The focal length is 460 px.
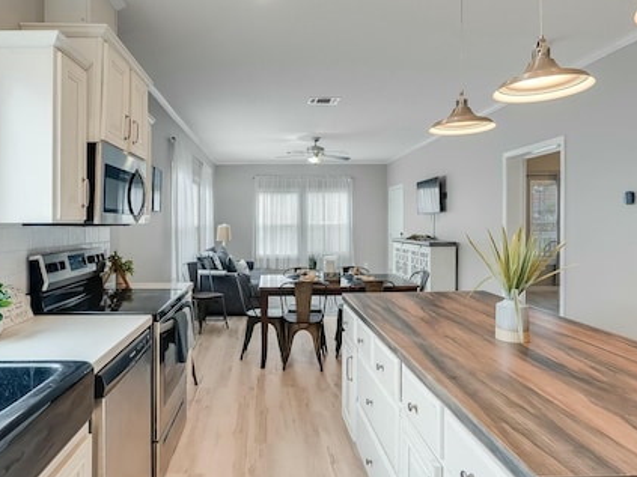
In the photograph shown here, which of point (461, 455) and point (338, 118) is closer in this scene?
point (461, 455)

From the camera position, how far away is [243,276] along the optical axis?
6.07 m

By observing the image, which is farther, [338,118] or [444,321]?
[338,118]

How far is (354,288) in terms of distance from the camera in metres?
4.44

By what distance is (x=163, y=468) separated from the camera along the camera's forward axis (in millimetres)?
2361

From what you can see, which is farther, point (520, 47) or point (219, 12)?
point (520, 47)

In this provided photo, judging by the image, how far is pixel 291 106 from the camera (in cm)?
503

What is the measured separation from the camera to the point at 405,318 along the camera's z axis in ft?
7.54

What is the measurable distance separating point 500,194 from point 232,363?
3.47 metres

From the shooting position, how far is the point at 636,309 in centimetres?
351

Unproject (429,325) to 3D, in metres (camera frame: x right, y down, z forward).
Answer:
(0.49, 0.39, 2.14)

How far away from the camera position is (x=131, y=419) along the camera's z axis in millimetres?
1801

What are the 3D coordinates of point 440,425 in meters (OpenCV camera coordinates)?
(0.35, 0.54, 1.41)

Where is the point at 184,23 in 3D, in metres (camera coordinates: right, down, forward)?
(-0.88, -1.41, 2.83)

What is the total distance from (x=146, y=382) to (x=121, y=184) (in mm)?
1025

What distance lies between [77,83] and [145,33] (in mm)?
1380

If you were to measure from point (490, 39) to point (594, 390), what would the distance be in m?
2.74

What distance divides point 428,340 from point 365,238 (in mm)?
8250

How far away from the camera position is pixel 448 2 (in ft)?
9.04

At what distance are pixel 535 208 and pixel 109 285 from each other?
27.0 ft

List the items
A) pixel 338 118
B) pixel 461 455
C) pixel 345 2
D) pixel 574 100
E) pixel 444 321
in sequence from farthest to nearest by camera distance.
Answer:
pixel 338 118 > pixel 574 100 > pixel 345 2 > pixel 444 321 > pixel 461 455

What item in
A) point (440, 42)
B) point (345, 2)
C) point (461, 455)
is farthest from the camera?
point (440, 42)

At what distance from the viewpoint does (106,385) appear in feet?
4.92
